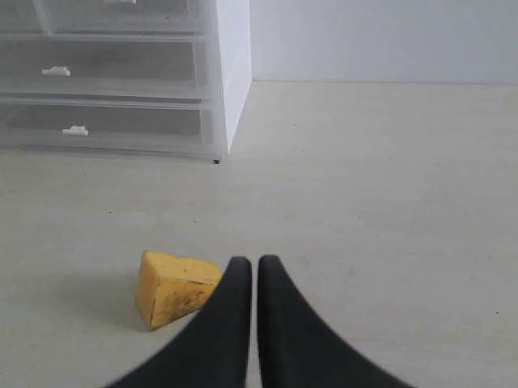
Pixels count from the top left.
Before approaching the sponge @ (174, 287), the arm must first move two inches to the left and four inches down.
The forward distance from the fingertips along the gripper's axis to the sponge @ (174, 287) is five inches.
